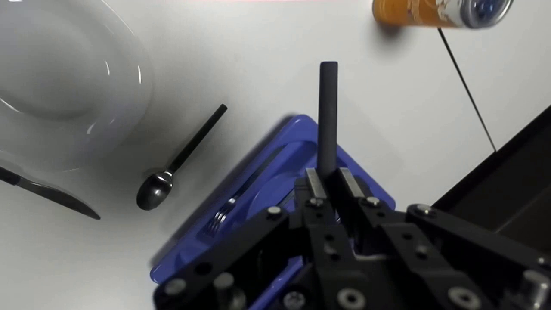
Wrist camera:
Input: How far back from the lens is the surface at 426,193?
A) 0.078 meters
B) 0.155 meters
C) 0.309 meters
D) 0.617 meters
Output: D
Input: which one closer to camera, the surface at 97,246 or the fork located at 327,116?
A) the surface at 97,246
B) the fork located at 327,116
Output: B
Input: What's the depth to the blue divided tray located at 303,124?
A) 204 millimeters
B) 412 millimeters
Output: B
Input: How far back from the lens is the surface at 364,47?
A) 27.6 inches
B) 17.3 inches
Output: B
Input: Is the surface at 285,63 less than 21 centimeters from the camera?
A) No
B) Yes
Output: A
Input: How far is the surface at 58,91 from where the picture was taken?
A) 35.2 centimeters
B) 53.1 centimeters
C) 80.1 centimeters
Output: A
